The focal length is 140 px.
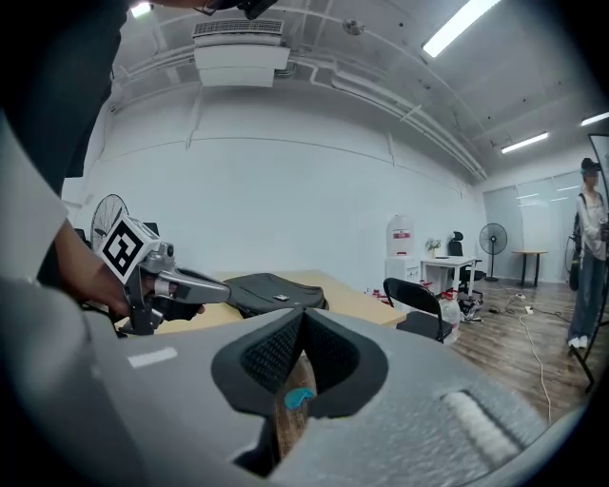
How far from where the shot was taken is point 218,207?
1191mm

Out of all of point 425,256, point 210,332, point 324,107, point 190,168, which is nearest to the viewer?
point 210,332

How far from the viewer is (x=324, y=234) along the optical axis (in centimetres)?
139.3

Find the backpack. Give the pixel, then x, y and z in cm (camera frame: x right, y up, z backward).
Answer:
(272, 290), at (-14.6, -24.0, -62.0)

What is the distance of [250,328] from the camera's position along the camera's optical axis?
69 mm

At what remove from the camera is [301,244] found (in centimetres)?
134.6

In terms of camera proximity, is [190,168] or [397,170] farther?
[397,170]

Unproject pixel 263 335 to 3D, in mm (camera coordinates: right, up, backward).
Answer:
(-21, -50, -64)

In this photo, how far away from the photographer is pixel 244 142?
4.048 ft

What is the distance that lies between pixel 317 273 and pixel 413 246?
1107mm

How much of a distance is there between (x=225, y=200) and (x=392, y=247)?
179.6cm

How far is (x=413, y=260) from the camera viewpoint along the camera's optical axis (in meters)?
1.31

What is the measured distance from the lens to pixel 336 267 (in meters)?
1.42

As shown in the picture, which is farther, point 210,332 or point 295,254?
point 295,254

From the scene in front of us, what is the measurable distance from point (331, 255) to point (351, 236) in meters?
0.30

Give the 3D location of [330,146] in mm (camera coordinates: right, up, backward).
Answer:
(291, 1031, -1438)

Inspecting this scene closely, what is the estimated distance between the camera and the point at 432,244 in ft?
5.47

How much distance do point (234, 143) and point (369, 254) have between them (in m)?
1.85
